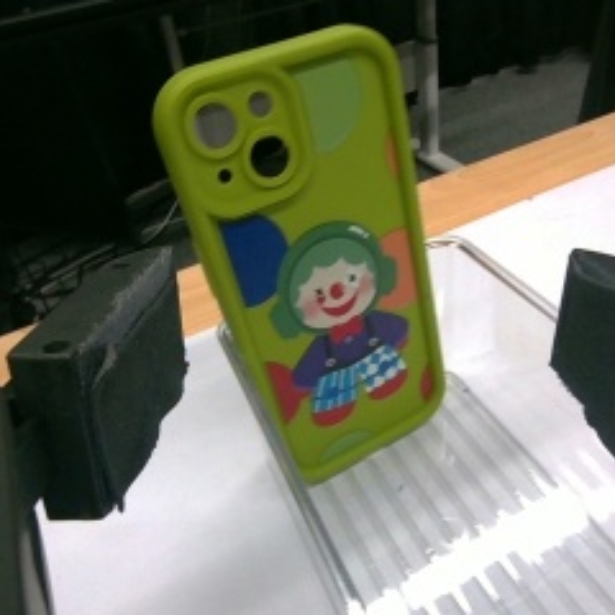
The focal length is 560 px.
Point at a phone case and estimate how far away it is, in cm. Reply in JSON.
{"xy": [278, 119], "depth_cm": 16.0}
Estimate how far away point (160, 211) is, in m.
1.86
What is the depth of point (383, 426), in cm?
22.3
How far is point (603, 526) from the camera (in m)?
0.20
